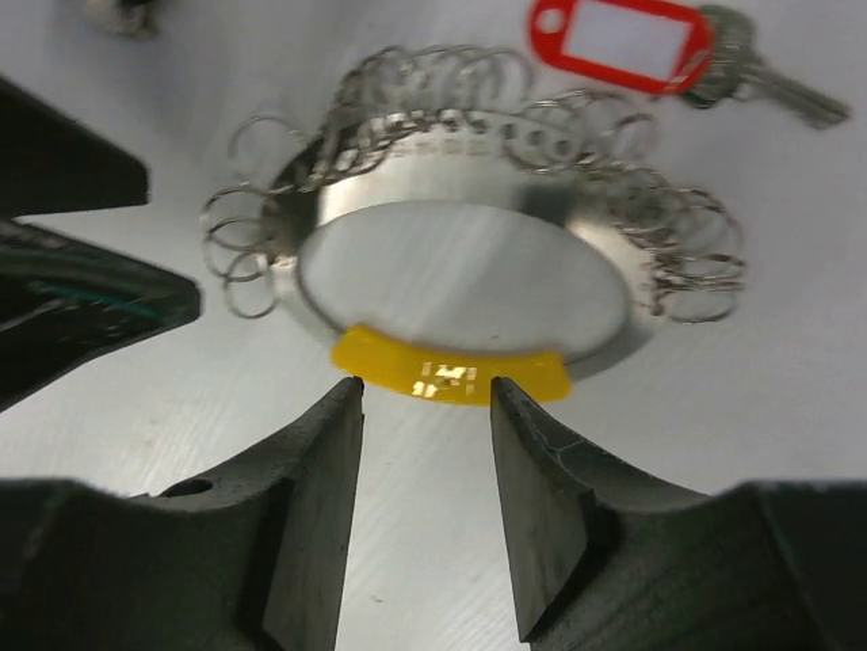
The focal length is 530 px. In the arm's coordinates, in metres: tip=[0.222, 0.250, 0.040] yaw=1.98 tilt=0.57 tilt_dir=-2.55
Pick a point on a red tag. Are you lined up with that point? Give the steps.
Red tag: at (648, 46)
Spot straight below the gripper: (438, 346)
Offset right in the picture ≈ 0.058 m
Offset up in the picture ≈ 0.090 m
Picture right, in the arm's axes = (cos(yaw), sin(yaw)) = (cos(1.98), sin(1.98)) = (-0.398, 0.917)
Picture up, in the arm's axes = (-sin(yaw), cos(yaw)) = (-0.917, -0.398)
Move = offset right × picture right + offset up × picture up = 0.058 × (-0.398, 0.917) + 0.090 × (-0.917, -0.398) = (-0.106, 0.017) m
Target = tip + move = (0.222, 0.250) + (-0.106, 0.017) = (0.116, 0.267) m
Distance to move = √((-0.106)² + 0.017²) = 0.107 m
Lined up (within 0.02 m)? 0.107 ≥ 0.02, so no
